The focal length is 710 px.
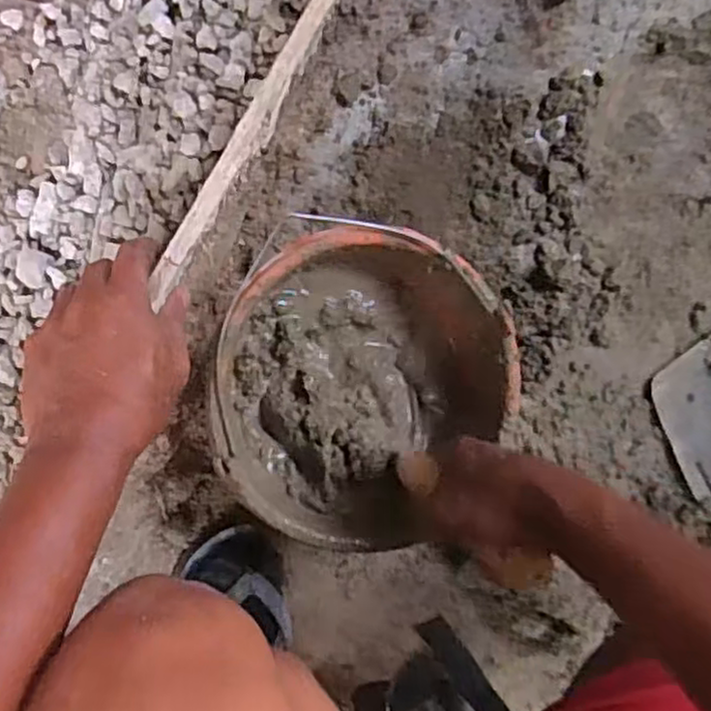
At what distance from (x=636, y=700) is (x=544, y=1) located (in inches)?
24.56

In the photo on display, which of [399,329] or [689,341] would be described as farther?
[689,341]

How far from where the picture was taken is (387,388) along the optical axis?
62.4 cm

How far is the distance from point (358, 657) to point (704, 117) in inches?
27.48

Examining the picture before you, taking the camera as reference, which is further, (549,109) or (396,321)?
(549,109)

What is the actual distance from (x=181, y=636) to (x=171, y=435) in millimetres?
384

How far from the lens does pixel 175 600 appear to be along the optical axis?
296mm

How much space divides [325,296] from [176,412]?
17.5 cm

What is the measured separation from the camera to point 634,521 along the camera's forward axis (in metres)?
0.417

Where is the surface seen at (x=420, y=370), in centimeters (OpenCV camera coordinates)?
(5.0, 1.1, 65.3)

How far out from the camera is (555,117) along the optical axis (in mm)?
775

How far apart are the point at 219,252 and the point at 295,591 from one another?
0.364m

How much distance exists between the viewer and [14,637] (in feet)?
0.918

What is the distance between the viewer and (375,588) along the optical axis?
2.568 ft

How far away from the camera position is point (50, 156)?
48.0 cm

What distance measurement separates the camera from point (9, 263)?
0.489 metres

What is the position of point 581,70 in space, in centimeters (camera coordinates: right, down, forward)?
(22.4, -29.9, 77.8)

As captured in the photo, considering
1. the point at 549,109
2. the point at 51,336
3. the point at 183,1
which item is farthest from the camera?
the point at 549,109

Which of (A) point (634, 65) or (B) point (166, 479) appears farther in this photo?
(A) point (634, 65)

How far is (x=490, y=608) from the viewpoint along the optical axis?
32.78 inches

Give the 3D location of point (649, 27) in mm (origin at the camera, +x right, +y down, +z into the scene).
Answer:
(297, -348, 798)

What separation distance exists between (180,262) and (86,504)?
0.141 meters

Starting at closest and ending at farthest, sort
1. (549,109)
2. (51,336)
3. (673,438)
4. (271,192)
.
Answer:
(51,336) < (271,192) < (549,109) < (673,438)
